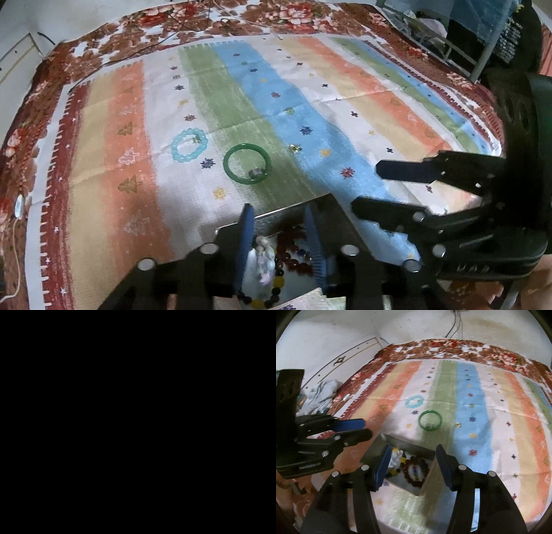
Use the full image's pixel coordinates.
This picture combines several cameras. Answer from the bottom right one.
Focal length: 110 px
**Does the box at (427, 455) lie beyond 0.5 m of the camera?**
Nope.

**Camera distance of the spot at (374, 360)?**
Roughly 0.858 m.

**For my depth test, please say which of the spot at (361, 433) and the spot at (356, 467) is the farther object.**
The spot at (356, 467).

